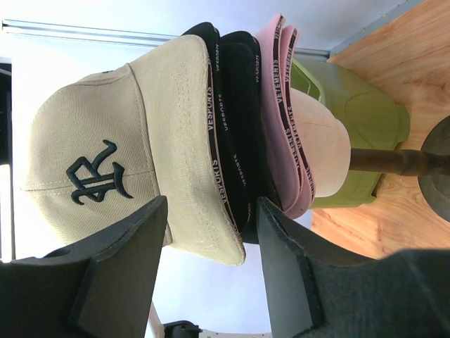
Looking at a see-through print of this image from behind, is the beige cap at (324, 135) to the right or left of the brim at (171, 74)?
left
If fog creeps into the image from the bottom edge, which of the brim or the beige cap at (324, 135) is swallowed first?
the beige cap
To put the beige cap at (324, 135) on the opposite side of the brim in the camera's view, should it be moved right or left?
left
If a horizontal line swept down the image from its top edge, which would it touch first, the brim or the beige cap at (324, 135)?
the brim
